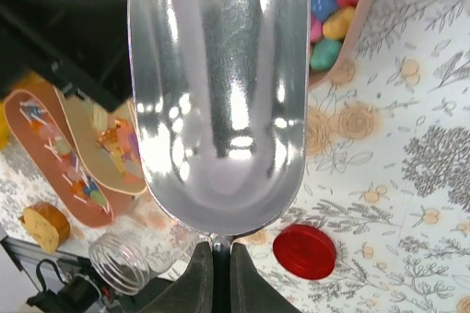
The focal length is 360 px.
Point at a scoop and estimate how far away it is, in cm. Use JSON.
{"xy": [218, 46], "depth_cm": 11.8}
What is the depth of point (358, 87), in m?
0.261
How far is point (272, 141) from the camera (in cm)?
12.9
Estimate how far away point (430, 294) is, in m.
0.328
